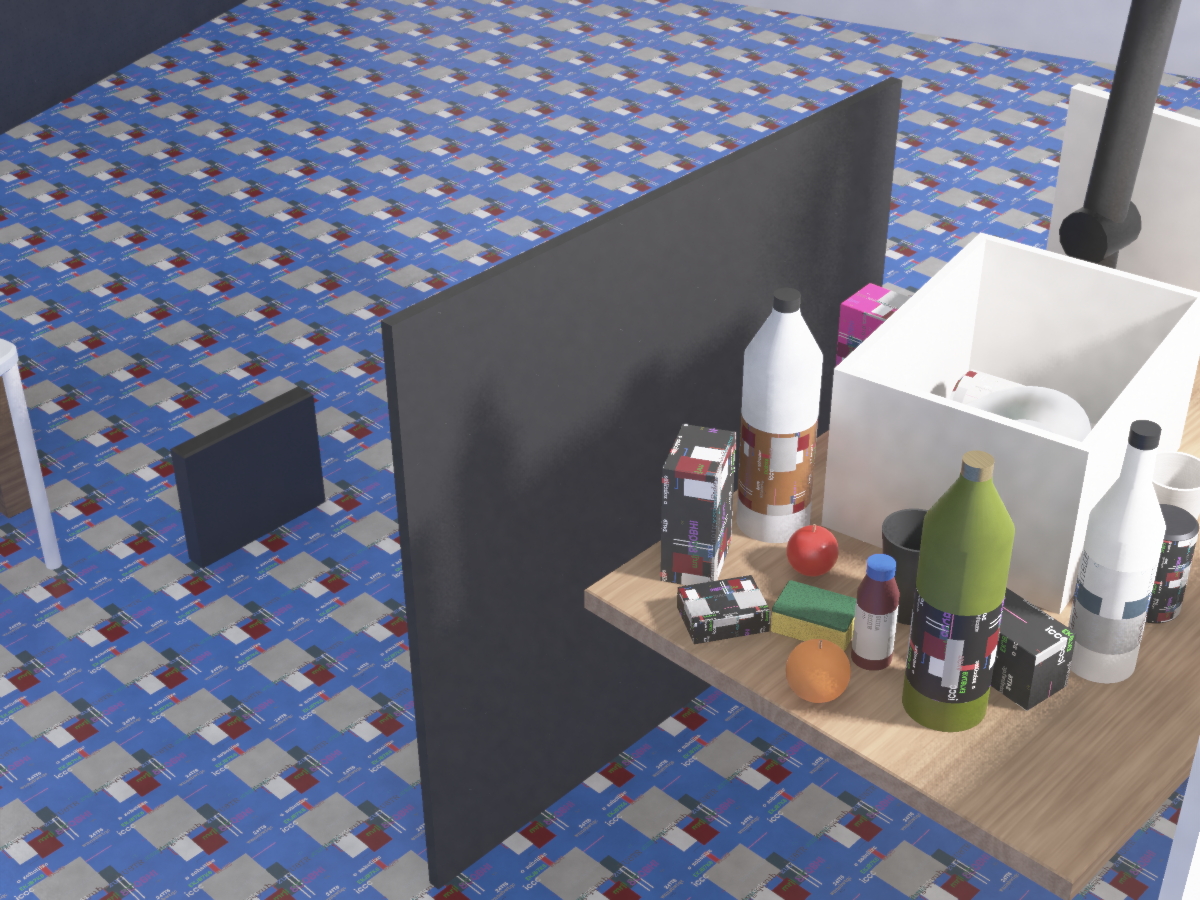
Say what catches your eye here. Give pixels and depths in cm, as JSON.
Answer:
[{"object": "sponge", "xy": [814, 614], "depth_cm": 191.7}, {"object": "box", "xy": [723, 609], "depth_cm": 193.2}]

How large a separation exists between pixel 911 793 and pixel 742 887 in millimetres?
887

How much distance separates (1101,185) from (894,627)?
769 mm

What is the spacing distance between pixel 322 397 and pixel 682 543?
1.857m

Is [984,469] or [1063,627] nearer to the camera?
[984,469]

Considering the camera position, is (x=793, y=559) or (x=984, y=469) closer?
(x=984, y=469)

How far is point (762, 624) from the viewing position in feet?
6.357

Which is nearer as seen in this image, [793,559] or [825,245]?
[793,559]

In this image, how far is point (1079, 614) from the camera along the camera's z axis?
1852 millimetres

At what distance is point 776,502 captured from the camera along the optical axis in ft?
6.716

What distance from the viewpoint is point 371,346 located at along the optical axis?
3870 millimetres

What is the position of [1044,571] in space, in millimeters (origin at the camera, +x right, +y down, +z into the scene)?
(493, 135, 1952)

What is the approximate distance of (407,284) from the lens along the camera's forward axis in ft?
13.459

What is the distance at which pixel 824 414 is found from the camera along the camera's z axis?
2870 mm

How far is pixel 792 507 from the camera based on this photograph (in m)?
2.055

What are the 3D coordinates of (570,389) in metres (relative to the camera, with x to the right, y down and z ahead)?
(-0.039, -0.081, 2.345)

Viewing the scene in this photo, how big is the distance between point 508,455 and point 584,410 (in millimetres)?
143

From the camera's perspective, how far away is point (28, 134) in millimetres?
4814
